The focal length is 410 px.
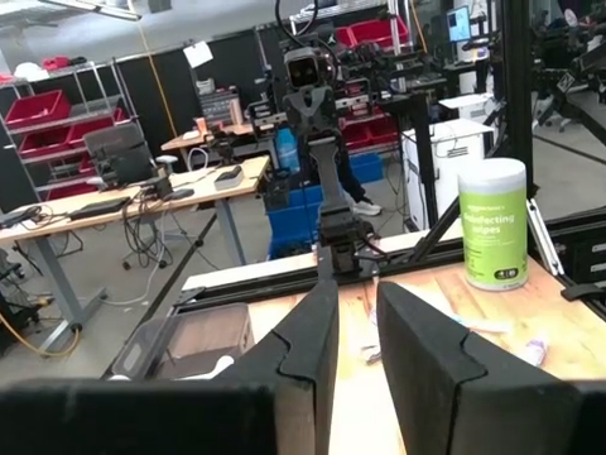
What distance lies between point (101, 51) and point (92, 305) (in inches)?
131.87

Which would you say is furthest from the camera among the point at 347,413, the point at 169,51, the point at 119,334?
the point at 169,51

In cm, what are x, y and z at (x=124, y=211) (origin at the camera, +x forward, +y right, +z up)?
(211.2, -90.5, 7.9)

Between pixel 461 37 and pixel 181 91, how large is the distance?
119.29 inches

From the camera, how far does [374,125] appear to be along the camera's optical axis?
4.487 metres

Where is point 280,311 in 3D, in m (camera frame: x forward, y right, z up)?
(0.804, -0.043, -0.165)

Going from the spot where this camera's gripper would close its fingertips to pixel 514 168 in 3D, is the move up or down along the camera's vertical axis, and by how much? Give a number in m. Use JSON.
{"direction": "up", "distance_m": 0.114}

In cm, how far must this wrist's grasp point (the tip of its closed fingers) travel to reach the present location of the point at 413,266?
74.9

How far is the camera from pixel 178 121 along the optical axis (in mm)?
4778

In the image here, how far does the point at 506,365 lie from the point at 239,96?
4.519 meters

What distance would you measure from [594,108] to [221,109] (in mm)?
3883

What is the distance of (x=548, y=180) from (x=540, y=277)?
3.072m

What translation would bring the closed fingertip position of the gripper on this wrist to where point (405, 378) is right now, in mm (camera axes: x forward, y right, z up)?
(-28, 6, -10)

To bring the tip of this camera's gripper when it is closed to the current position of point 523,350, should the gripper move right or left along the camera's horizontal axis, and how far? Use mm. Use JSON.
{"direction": "right", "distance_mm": 294}

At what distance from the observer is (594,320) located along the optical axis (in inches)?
22.86

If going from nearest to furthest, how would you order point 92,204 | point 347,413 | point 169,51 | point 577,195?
point 347,413, point 92,204, point 577,195, point 169,51

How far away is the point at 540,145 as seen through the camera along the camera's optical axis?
411.8 cm

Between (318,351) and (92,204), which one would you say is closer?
(318,351)

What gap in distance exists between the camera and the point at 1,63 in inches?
189.08

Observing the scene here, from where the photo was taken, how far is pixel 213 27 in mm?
4860

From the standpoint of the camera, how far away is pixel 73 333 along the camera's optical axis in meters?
2.669

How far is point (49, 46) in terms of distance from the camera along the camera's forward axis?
4808mm

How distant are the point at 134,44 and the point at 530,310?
531.0cm

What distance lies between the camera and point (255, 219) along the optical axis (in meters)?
3.816

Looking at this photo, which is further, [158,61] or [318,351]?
[158,61]

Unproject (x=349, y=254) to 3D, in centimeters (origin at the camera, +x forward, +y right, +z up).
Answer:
(82.3, 9.4, -5.5)

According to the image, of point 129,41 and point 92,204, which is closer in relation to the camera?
point 92,204
